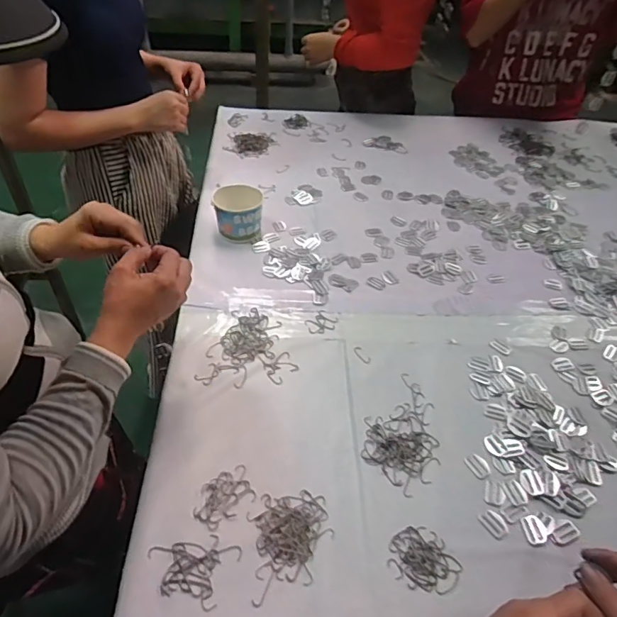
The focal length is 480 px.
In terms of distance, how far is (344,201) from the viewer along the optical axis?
104.1 cm

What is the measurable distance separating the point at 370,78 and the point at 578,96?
1.795ft

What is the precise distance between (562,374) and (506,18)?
96.6cm

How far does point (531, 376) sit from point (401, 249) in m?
0.337

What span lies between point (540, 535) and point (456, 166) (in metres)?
0.859

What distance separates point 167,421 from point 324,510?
9.31 inches

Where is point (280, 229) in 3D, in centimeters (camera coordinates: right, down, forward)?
(-5.6, -15.7, 95.2)

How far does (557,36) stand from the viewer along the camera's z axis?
3.970 ft

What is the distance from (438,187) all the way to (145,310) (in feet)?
2.640

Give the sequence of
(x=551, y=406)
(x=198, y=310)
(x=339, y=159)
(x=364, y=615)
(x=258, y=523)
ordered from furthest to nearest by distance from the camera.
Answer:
(x=339, y=159) > (x=198, y=310) > (x=551, y=406) > (x=258, y=523) > (x=364, y=615)

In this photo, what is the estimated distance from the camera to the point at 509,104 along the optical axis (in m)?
1.329

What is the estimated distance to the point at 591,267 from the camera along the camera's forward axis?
955 mm

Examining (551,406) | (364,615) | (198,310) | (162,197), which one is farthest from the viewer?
(162,197)

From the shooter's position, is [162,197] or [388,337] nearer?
[388,337]

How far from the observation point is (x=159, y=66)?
3.285 feet

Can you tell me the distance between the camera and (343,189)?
1082 mm

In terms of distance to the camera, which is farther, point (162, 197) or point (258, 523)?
point (162, 197)

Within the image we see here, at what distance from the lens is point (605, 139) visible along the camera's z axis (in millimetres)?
1311

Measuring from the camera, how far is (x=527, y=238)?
3.263 ft

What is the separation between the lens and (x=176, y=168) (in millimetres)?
1109

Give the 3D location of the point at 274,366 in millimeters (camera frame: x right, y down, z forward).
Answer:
(-50, 87, 717)

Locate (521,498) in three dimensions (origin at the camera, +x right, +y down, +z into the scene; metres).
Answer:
(0.268, 0.239, 0.602)

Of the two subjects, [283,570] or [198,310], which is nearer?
[283,570]
